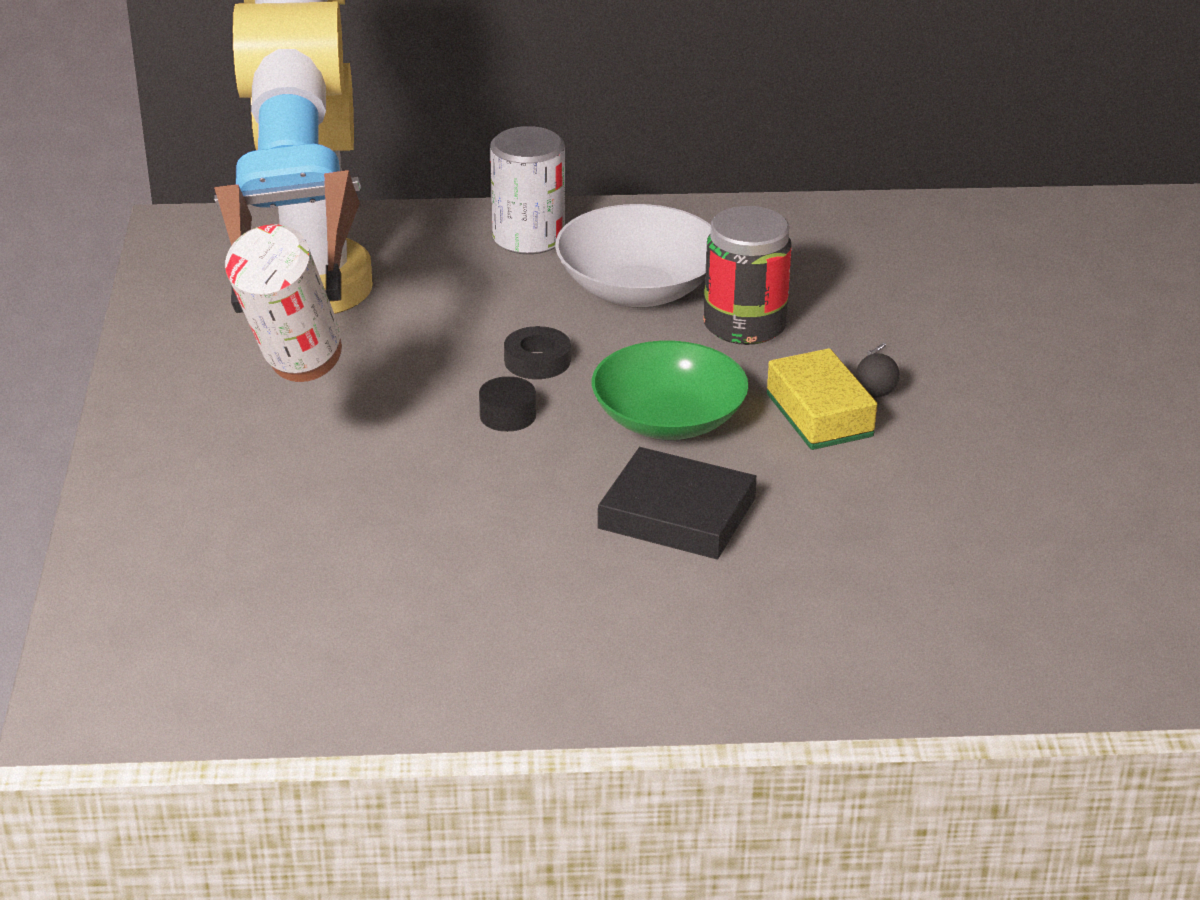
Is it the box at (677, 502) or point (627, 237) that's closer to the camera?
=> box at (677, 502)
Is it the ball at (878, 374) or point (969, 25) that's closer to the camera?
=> ball at (878, 374)
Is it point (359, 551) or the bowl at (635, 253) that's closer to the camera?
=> point (359, 551)
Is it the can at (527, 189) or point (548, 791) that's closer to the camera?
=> point (548, 791)
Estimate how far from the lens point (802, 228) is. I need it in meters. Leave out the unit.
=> 2.25
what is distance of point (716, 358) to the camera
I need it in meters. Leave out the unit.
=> 1.99
